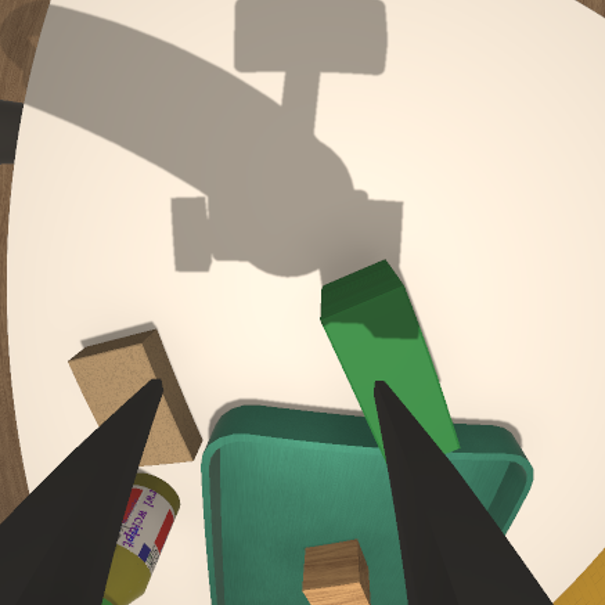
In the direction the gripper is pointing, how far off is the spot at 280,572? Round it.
Looks like 7 cm.

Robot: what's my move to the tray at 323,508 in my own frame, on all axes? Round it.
To get to the tray: 3 cm to the right, 17 cm down and 8 cm forward.

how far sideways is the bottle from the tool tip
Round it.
I'd say 9 cm to the left.

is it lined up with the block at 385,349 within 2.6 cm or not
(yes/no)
no

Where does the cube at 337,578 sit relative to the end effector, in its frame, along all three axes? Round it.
Go 4 cm to the right, 21 cm down and 4 cm forward.

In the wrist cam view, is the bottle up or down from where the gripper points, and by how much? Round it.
Offset is 16 cm down.

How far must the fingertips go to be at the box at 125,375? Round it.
It measures 13 cm.

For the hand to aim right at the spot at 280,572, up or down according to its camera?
Down.

